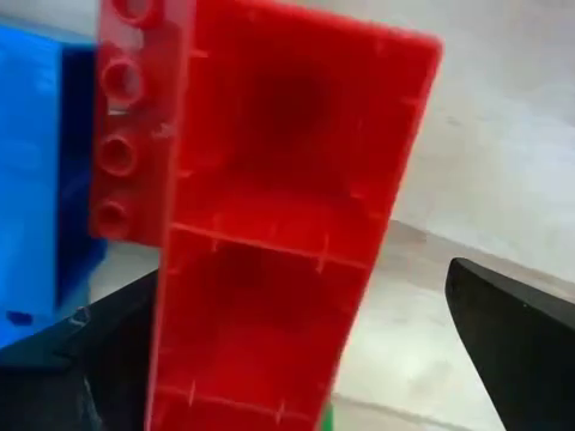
From where this photo was taken, how far away is the surface at 110,377? Tell me briefly.
It's 66 mm away.
For this image, determine the depth of the surface at 94,171. Tell me briefly.
90 mm from the camera.
What distance separates the surface at 495,317 from the camera? Tell me briefly.
The depth is 86 mm.
Is the surface at 358,395 located more distant from the camera compared to the surface at 28,343?
Yes
Which lies at a shorter distance from the camera: the surface at 470,376 or the surface at 478,208? Tell me briefly.
The surface at 478,208 is closer.
From the surface at 495,317, how far is the surface at 470,376? Tell me briefly.
Best guess: 77 mm.
